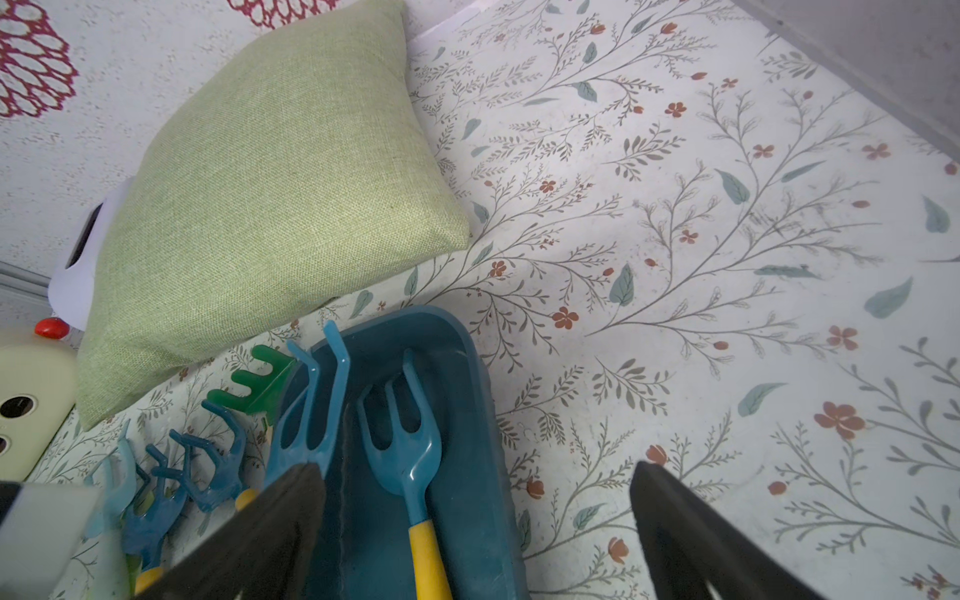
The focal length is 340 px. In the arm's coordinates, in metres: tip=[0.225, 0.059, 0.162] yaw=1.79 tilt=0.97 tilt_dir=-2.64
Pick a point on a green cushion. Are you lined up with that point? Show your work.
Green cushion: at (291, 196)
Where the gripper would land if it went straight down: (566, 475)
Gap right in the image ~ -0.175 m
Gap up in the image ~ 0.184 m
Image right, in the arm's axes = (cos(yaw), sin(yaw)) = (cos(1.79), sin(1.79)) = (-0.217, 0.976)
Image up, in the arm's axes = (-sin(yaw), cos(yaw)) = (-0.976, -0.217)
Move = gap right * image right + gap up * image up = -0.175 * (-0.217, 0.976) + 0.184 * (-0.976, -0.217) = (-0.142, -0.211) m
New position = tip + move = (0.225, 0.059) + (-0.142, -0.211) = (0.083, -0.152) m
Length of the move = sqrt((-0.142)**2 + (-0.211)**2) = 0.254 m
Lined up (within 0.02 m)? 0.254 >= 0.02, so no
